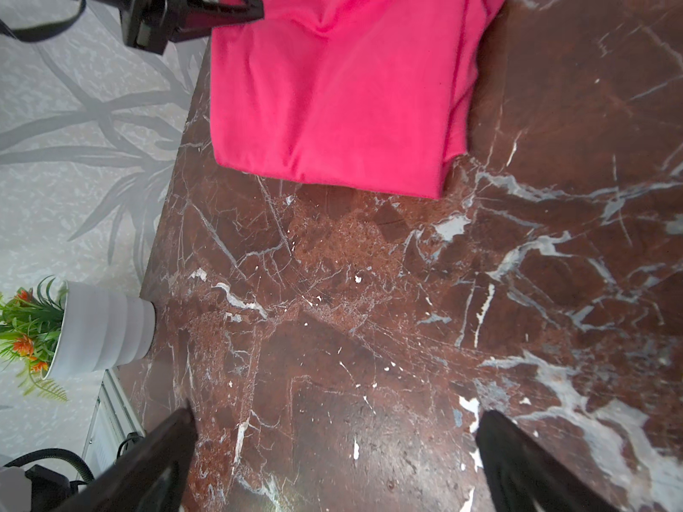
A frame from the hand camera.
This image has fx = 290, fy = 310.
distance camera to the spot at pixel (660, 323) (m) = 0.128
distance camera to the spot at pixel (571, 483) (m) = 0.064
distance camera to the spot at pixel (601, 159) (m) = 0.151
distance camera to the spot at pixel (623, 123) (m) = 0.148
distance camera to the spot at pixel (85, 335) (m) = 0.375
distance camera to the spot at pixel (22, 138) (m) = 0.445
